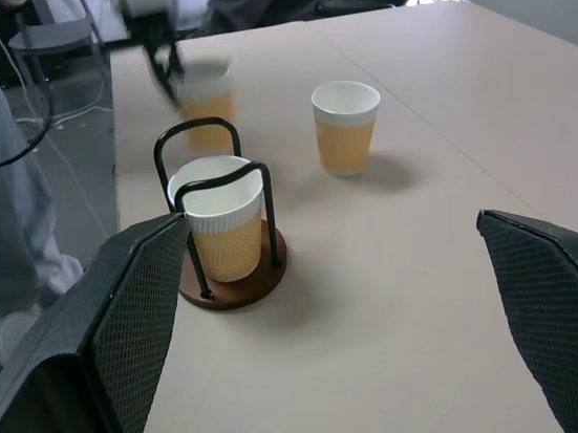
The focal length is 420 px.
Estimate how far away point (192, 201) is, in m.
0.284
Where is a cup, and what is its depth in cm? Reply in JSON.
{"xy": [340, 121], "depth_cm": 40.5}
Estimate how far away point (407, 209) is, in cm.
41.5
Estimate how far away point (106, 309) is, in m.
0.063
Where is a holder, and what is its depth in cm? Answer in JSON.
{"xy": [237, 294], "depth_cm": 33.5}
